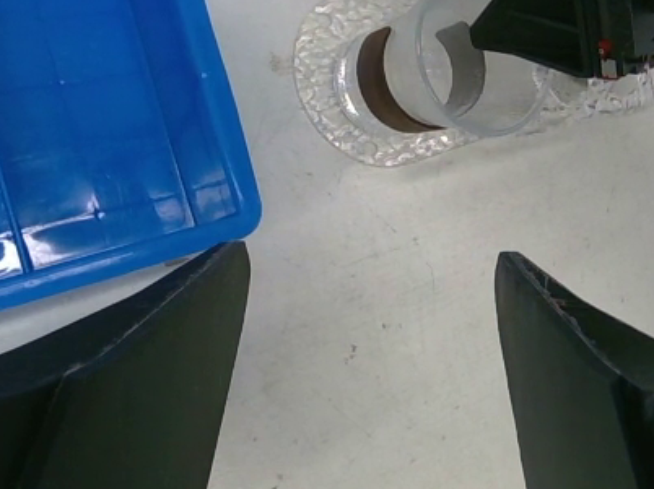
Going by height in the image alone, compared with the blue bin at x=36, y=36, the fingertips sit lower.
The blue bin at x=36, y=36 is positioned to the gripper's left.
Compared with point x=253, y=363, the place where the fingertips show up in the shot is higher.
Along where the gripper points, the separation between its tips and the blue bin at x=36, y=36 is 174 mm.
